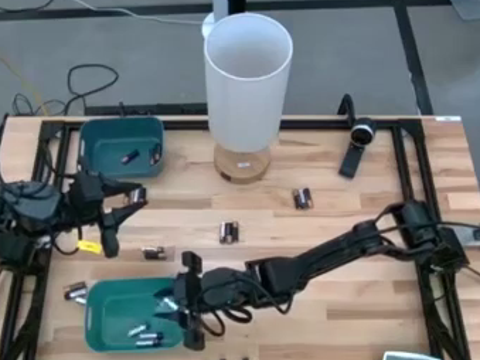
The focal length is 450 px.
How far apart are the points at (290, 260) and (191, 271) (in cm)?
20.5
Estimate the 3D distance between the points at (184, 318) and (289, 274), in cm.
21.6
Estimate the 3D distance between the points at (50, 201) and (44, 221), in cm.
4.0
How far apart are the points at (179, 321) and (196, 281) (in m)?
0.083
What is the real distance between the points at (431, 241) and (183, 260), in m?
0.437
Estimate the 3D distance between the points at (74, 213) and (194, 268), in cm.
25.8
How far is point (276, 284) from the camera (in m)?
0.777
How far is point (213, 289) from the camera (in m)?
0.741
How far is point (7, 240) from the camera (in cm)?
89.1
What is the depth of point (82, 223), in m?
0.750
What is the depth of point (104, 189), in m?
0.787
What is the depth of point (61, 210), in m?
0.729
